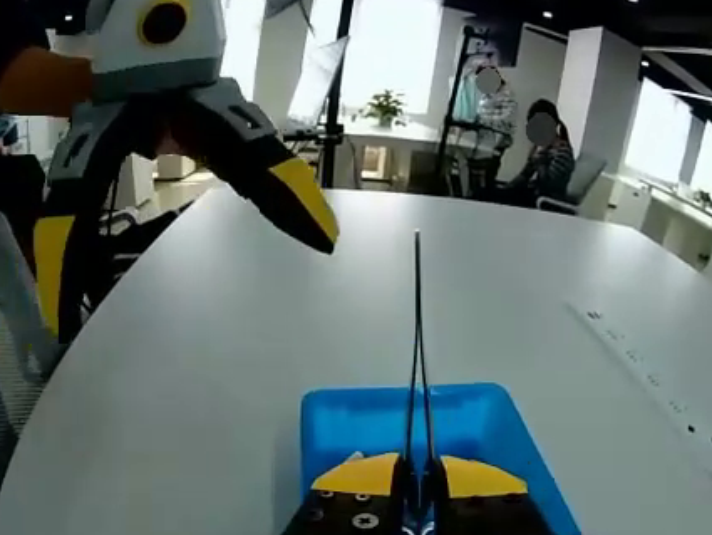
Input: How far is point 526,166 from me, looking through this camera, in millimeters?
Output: 2006 mm from the camera.
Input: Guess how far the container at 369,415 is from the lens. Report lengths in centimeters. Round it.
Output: About 19 cm from the camera.
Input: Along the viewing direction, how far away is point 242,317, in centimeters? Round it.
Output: 33 cm or so.
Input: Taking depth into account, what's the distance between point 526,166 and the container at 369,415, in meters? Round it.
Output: Around 2.23 m, point to point.
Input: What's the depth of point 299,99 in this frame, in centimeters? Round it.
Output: The camera is 96 cm from point 299,99.
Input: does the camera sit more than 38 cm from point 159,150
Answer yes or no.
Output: no
